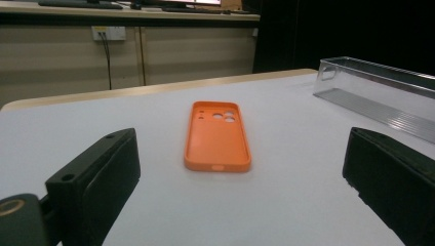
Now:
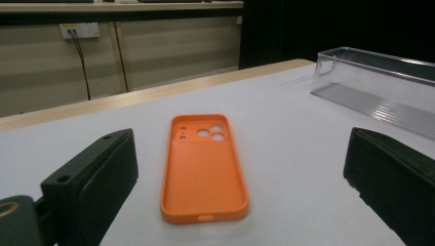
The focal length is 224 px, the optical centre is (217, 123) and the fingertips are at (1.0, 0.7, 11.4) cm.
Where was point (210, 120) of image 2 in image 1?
[224, 107]
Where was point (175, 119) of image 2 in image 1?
[196, 103]
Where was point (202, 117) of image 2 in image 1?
[218, 104]
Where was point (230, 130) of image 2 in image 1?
[240, 116]
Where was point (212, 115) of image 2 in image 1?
[226, 103]
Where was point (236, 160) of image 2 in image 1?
[244, 135]
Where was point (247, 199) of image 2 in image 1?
[250, 158]
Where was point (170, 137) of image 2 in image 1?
[191, 116]
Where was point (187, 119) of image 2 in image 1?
[205, 104]
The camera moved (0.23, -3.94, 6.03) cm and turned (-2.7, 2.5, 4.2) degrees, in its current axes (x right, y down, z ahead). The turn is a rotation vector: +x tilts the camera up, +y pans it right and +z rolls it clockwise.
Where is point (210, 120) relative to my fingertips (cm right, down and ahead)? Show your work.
Match in image 1: (224, 107)
Lens distortion: small
Corrected for the turn = (224, 107) rotated by (2.7, -2.5, -4.2) degrees = (213, 96)
Disparity in y = 96 - 120 = -24 px
Pixels from centre = 96 - 123 = -27 px
Depth = (focal length * move down - pixels from centre * move ahead) / disparity = (224 * (-3.94) - (-27) * 6.03) / (-24) = (-882.56 - (-162.81)) / (-24) = -719.75 / (-24) = 30.0 cm
Right of the camera = (x - centre x) * depth / focal length = (210 - 217) * 30.0 / 224 = -0.9 cm
Down from the camera = (y - centre y) * depth / focal length = (120 - 123) * 30.0 / 224 = -0.4 cm
From the fingertips = (right, down, depth) - fingertips = (-0.9, -0.4, 30.0) - (1.0, 0.7, 11.4) = (-1.9, -1.1, 18.6) cm
Would the fingertips close on that exact spot? no
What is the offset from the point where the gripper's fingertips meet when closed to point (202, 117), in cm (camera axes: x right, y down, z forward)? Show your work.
Match in image 1: (218, 104)
Lens distortion: small
Corrected for the turn = (218, 104) rotated by (2.7, -2.5, -4.2) degrees = (206, 94)
Disparity in y = 94 - 117 = -23 px
Pixels from centre = 94 - 123 = -29 px
Depth = (focal length * move down - pixels from centre * move ahead) / disparity = (224 * (-3.94) - (-29) * 6.03) / (-23) = (-882.56 - (-174.87)) / (-23) = -707.69 / (-23) = 30.8 cm
Right of the camera = (x - centre x) * depth / focal length = (202 - 217) * 30.8 / 224 = -2.1 cm
Down from the camera = (y - centre y) * depth / focal length = (117 - 123) * 30.8 / 224 = -0.8 cm
From the fingertips = (right, down, depth) - fingertips = (-2.1, -0.8, 30.8) - (1.0, 0.7, 11.4) = (-3.1, -1.5, 19.4) cm
Would the fingertips close on that exact spot? no
